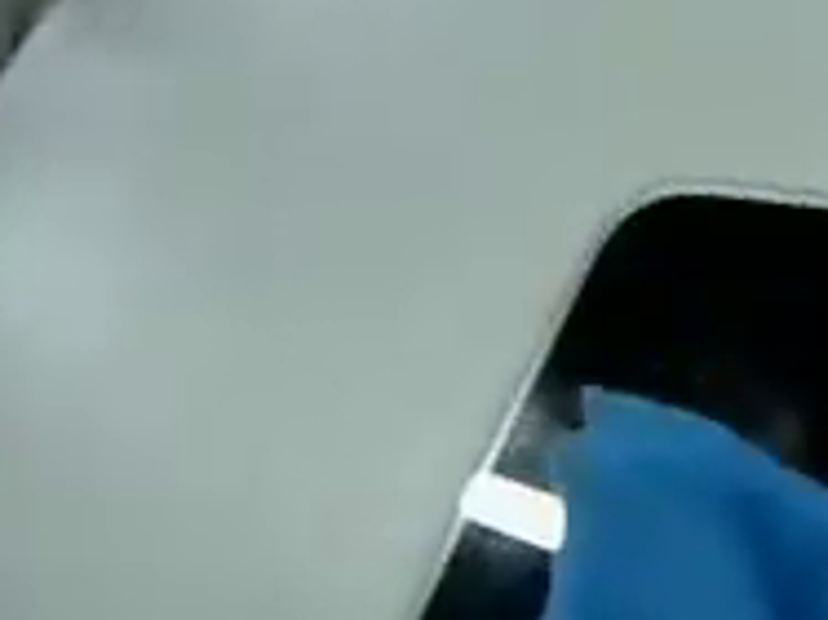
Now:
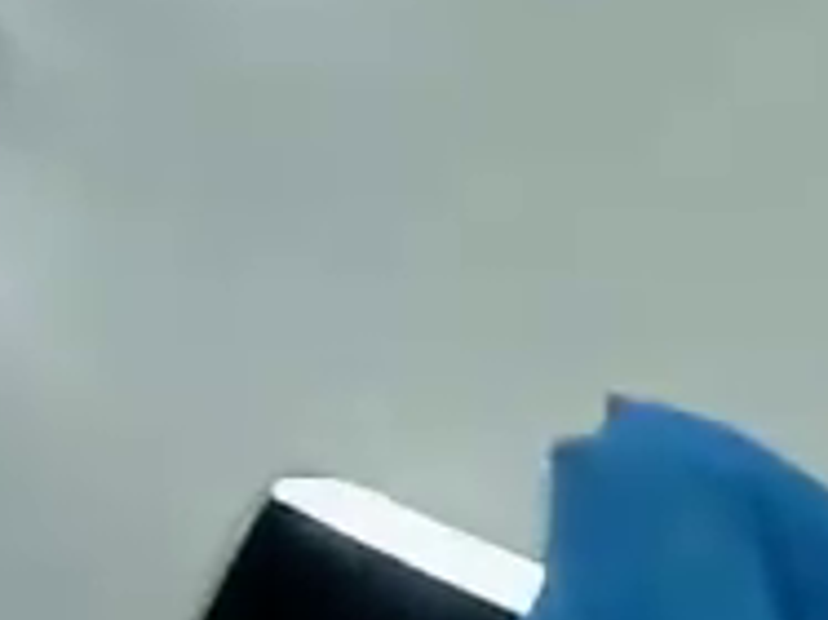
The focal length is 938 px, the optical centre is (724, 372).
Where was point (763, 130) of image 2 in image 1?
out of view
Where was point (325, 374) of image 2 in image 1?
[663, 120]
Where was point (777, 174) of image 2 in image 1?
out of view
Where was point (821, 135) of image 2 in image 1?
out of view
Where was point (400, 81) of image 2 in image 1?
out of view
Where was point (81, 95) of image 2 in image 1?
out of view
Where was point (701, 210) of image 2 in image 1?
out of view
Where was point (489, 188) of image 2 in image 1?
out of view
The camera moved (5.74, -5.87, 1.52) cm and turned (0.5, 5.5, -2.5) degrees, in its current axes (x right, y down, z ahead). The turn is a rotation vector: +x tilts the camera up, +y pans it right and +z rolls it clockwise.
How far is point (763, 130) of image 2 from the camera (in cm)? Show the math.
Same point in image 1: out of view, so can't triangulate
Depth by eye ≈ 20.2 cm
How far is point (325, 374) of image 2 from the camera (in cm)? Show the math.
Same point in image 1: (663, 120)
Lens distortion: too large to triangulate
Depth by eye ≈ 19.6 cm
